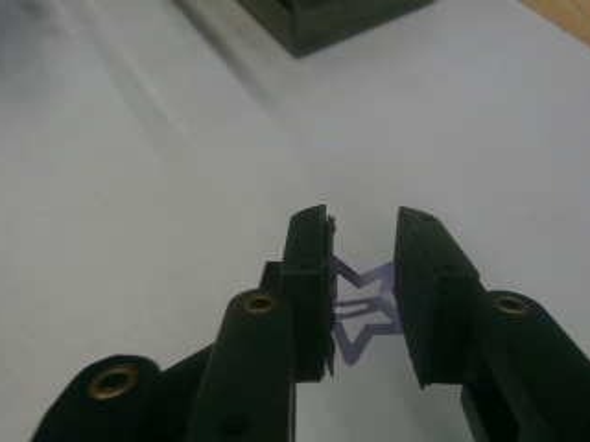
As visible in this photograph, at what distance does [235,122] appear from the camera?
0.24 m

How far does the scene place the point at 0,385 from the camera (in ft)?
0.56

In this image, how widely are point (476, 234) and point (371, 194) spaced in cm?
5.8

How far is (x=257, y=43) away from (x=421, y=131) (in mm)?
133

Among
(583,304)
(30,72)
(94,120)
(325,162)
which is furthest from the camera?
(30,72)

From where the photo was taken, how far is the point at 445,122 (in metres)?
0.24

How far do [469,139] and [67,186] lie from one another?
22.9cm

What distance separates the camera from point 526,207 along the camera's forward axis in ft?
0.68

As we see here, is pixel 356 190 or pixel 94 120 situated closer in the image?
pixel 356 190

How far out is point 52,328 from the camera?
0.18 m

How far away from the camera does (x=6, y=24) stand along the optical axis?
298mm

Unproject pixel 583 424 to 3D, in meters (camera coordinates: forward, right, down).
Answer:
(0.045, 0.034, 0.024)

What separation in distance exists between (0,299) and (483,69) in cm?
30.7

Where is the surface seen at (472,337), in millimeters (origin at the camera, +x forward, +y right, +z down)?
(68, 31, 21)

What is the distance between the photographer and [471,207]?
20.9 centimetres

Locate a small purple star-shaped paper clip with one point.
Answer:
[360,312]

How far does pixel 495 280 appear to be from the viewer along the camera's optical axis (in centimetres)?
18.7

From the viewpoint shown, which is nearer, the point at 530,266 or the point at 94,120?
the point at 530,266
